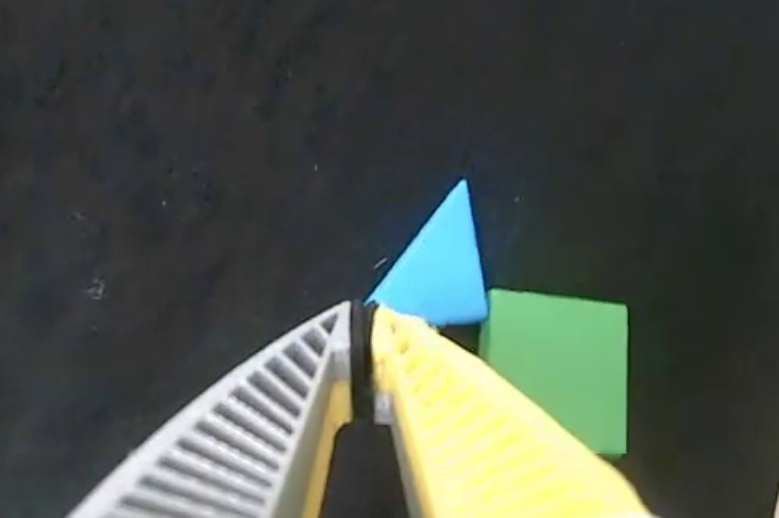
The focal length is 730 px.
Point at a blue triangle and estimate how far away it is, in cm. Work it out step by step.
Pixel: (440, 261)
Opposite edges: (414, 238), (487, 294)
Span in pixels = sqrt((487 - 414)**2 + (294 - 238)**2) = 92 px
Real span ~ 2.2 cm
Distance from the camera = focal length * real span / span in pixels = 730 * 2.2 / 92 = 17.5 cm
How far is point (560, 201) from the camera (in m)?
0.19
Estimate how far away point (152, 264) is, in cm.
16.9
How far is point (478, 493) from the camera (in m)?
0.09
